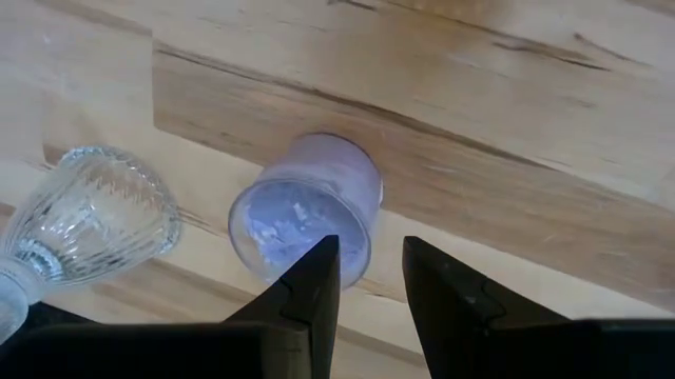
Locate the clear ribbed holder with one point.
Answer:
[97, 215]

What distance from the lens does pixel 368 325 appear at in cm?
20.0

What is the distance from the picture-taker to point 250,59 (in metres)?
0.138

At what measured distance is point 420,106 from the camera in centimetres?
13.4

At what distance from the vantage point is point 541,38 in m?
0.113

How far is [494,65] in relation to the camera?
12.2cm

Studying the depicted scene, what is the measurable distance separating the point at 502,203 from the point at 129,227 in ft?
0.589

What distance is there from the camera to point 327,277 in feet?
0.249

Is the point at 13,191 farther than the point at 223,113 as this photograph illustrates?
Yes

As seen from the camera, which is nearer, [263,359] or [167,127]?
[263,359]

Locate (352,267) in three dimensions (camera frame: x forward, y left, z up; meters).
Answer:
(0.130, -0.004, -0.029)

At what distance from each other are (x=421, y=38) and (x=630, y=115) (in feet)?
0.261

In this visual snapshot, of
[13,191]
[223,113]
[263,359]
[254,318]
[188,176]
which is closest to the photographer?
[263,359]

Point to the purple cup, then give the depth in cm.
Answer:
(306, 208), 12.7 cm

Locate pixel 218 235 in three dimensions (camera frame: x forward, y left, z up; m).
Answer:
(0.188, 0.069, -0.025)

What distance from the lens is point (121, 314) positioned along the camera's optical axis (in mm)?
252

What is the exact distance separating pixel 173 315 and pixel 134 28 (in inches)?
7.37

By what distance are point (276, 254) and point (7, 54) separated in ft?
0.514

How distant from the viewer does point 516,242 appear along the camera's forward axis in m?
0.154
